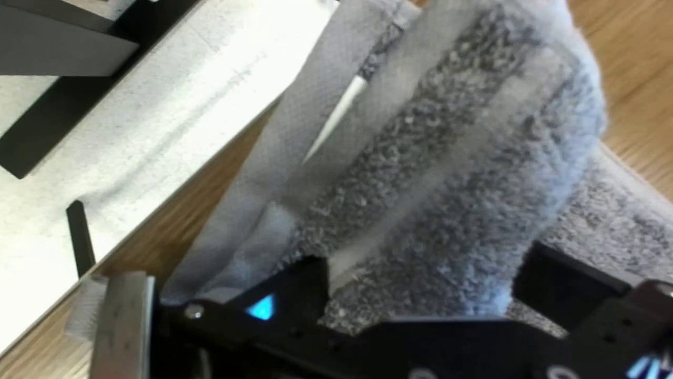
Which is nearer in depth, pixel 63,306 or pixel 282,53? pixel 63,306
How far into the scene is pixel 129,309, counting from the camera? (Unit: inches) 3.8
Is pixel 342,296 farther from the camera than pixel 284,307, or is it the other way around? pixel 342,296
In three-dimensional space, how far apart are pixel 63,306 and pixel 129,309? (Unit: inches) 1.8
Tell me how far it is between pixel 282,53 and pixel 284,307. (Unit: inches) 32.2
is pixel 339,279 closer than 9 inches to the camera Yes.
